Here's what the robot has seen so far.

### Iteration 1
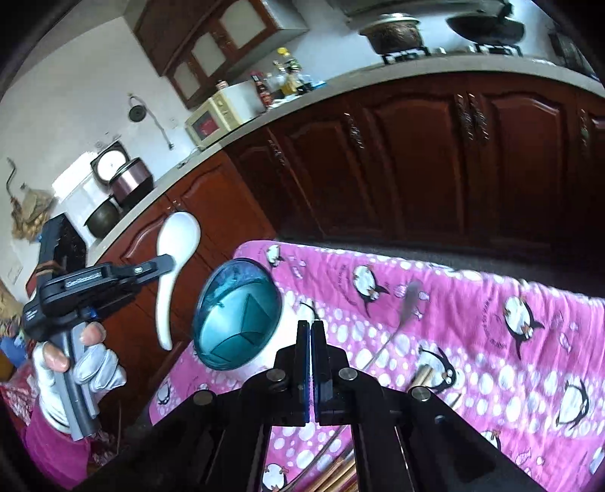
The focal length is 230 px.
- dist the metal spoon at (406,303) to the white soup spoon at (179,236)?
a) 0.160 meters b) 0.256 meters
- b)
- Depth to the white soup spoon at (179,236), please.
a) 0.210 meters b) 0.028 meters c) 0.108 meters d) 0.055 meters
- a)

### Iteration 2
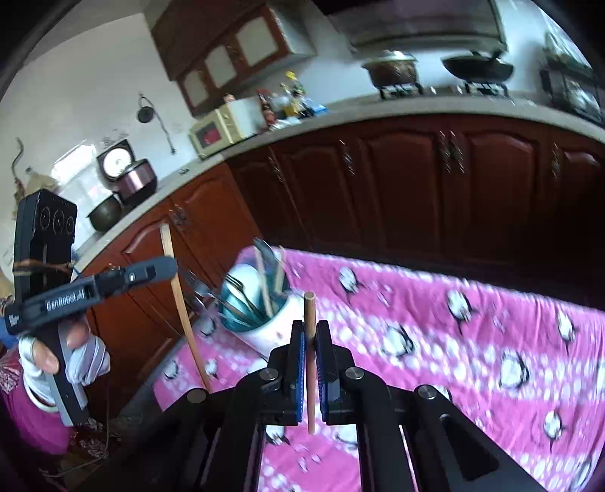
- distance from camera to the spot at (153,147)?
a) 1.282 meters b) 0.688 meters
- a)
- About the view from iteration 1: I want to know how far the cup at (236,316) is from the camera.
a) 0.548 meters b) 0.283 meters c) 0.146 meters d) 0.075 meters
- b)
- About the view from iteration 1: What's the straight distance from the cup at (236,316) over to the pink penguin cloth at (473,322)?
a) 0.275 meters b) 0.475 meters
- a)
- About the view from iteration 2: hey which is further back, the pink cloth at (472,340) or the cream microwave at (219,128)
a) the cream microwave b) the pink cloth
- a)
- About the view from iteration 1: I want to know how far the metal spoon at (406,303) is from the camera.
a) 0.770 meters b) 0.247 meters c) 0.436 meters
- b)
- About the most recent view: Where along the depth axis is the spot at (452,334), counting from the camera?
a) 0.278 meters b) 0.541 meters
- a)
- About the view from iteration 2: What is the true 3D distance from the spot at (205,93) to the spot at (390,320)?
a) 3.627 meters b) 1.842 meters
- b)
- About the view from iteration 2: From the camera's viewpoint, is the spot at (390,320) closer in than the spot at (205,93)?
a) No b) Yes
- b)
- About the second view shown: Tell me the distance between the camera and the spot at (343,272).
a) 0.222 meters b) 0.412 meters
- b)
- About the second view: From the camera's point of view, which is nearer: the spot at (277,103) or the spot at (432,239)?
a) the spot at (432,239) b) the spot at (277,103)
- a)
